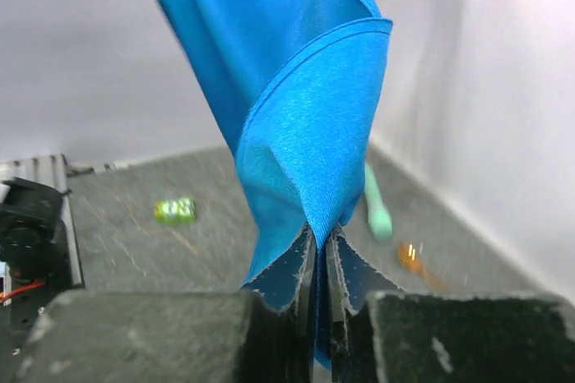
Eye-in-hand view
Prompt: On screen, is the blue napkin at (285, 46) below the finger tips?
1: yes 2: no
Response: 2

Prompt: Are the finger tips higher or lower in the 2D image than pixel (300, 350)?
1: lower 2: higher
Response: 2

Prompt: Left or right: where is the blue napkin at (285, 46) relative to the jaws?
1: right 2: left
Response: 2

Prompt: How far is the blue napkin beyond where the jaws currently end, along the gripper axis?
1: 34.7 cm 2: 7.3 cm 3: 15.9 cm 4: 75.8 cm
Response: 2

